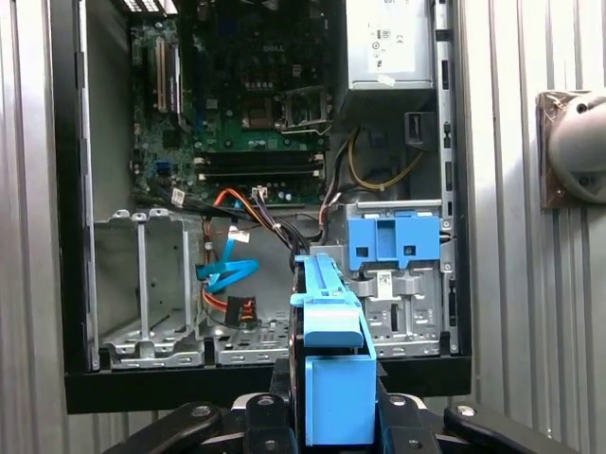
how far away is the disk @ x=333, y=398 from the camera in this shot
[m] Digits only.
0.11
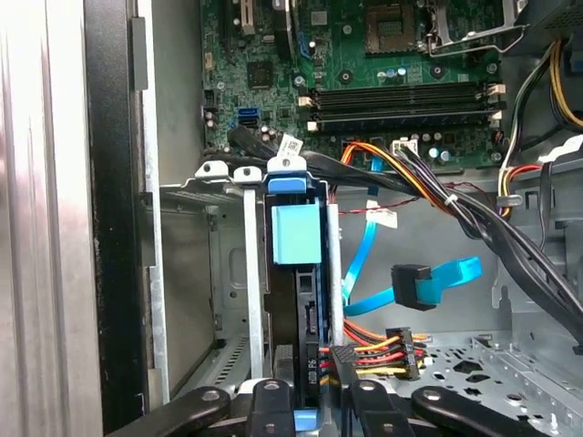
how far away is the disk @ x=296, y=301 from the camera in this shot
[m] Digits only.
0.17
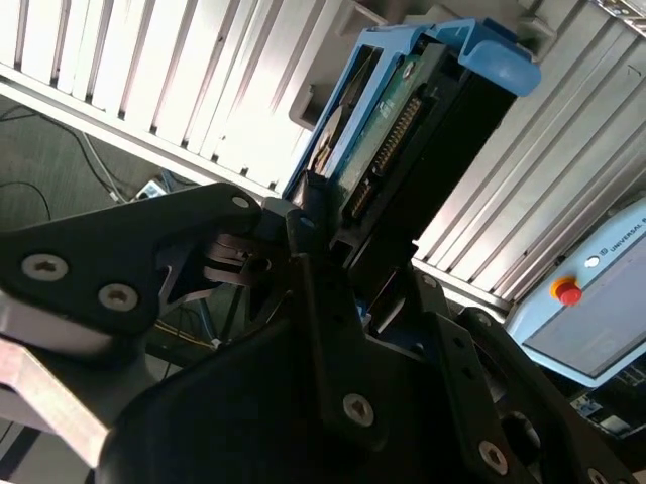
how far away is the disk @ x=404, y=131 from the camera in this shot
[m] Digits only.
0.11
